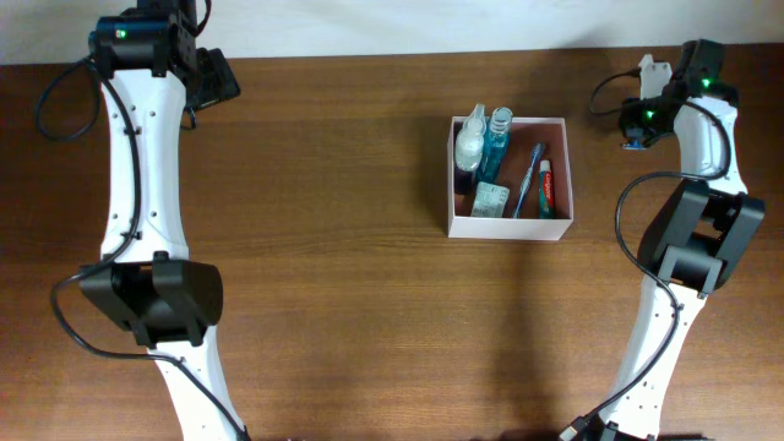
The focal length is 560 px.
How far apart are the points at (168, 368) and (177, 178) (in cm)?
20.1
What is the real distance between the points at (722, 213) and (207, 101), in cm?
64.2
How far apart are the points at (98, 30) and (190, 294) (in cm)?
26.1
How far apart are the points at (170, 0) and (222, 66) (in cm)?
15.7
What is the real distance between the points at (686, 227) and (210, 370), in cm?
56.0
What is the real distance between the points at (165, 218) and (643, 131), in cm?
78.3
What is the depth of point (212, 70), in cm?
71.1
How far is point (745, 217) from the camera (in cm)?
62.2
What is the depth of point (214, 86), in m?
0.711
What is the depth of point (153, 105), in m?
0.512
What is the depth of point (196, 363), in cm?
58.4
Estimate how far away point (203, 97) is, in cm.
70.7
